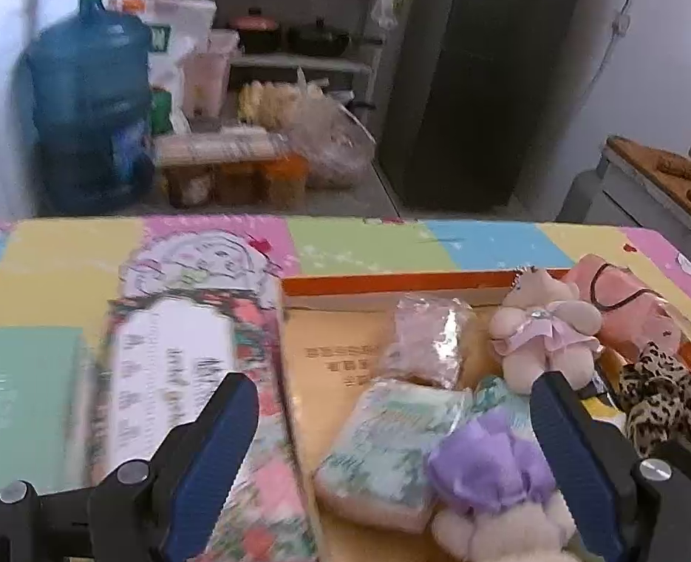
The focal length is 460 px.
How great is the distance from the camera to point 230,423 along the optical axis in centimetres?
10.4

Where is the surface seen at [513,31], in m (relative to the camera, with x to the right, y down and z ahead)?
(0.652, -1.001, 1.528)

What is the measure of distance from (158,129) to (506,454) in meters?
1.137

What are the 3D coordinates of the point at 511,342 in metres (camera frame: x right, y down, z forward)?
(0.091, 0.035, 0.238)

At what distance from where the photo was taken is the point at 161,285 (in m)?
0.302

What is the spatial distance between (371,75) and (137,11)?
1.095 meters

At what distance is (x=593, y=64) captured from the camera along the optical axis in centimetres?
162.5

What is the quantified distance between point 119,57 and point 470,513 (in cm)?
86.6

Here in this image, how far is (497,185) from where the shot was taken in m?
2.046

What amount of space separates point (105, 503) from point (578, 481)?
0.316 ft

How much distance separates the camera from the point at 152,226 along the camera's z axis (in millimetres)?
353

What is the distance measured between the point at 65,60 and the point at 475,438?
866mm

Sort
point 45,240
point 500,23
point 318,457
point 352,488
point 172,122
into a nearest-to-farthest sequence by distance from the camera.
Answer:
point 352,488
point 318,457
point 45,240
point 172,122
point 500,23

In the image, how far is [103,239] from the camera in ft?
1.082

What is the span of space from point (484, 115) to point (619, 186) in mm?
903

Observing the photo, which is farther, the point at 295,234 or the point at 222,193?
the point at 222,193

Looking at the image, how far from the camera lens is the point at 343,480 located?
18.5cm

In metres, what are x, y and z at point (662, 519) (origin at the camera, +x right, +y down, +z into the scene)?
(0.053, 0.043, 0.057)

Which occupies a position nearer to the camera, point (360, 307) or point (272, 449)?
point (272, 449)

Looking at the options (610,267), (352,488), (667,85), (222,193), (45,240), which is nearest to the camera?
(352,488)

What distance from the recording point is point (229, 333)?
0.204 m

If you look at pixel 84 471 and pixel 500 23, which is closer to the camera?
pixel 84 471

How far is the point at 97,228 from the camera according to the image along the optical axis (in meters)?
0.340
